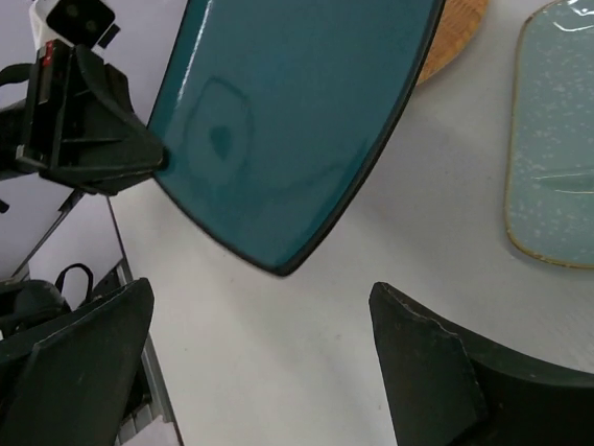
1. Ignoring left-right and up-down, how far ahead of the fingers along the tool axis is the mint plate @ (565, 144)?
167 mm more.
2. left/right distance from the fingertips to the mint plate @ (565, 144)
That's 219 mm to the right.
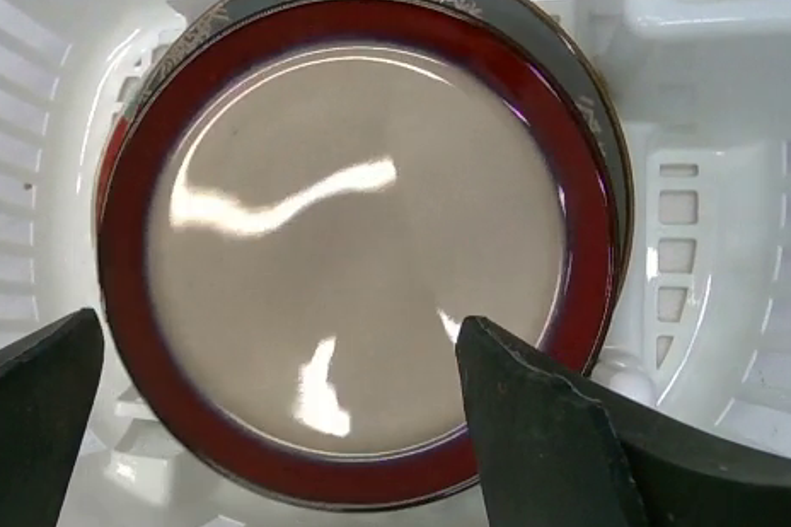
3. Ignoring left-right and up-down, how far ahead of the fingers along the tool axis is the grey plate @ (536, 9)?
151 mm more.
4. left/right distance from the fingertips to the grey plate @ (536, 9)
That's 93 mm to the right.
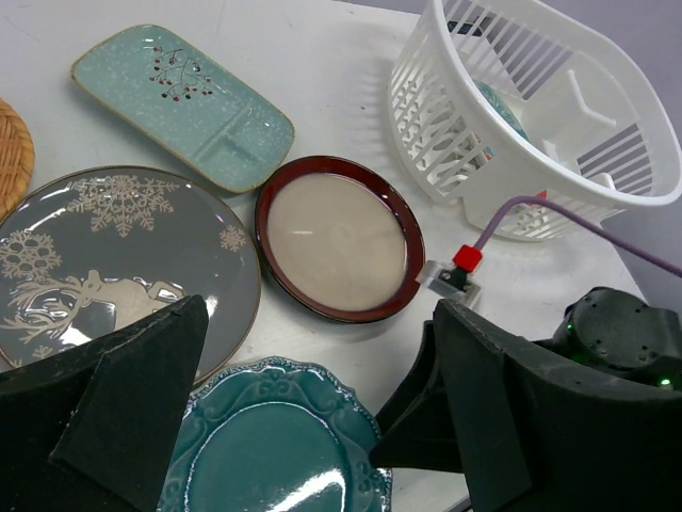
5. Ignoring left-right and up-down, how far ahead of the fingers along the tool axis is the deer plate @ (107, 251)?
157 mm more.
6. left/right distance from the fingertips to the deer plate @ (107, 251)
That's 197 mm to the left.
